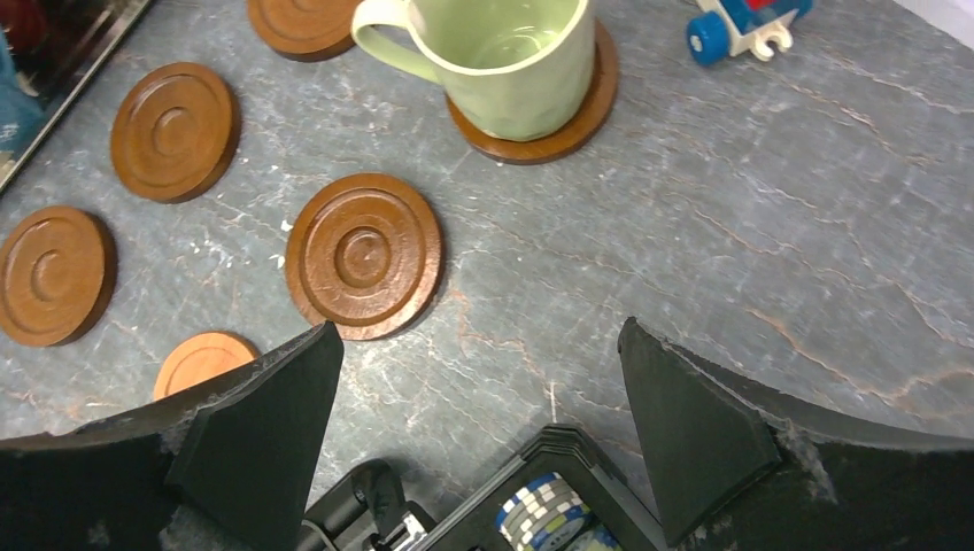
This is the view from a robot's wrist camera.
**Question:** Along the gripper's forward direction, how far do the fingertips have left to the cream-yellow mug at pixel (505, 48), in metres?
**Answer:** 0.227 metres in the pointing direction.

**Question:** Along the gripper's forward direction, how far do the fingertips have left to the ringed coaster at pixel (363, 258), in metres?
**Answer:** 0.132 metres in the pointing direction.

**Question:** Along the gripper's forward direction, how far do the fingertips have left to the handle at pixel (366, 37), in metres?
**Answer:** 0.190 metres in the pointing direction.

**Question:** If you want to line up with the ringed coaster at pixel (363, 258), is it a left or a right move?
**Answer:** Should be left.

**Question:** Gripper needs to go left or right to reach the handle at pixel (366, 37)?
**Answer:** Left, no doubt.

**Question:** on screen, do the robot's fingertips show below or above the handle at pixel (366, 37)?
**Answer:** In the image, the robot's fingertips are below the handle at pixel (366, 37).

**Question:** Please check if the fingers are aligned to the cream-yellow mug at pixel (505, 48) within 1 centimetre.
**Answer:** No.

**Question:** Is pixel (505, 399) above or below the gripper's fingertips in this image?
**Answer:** In the image, pixel (505, 399) is below the gripper's fingertips.

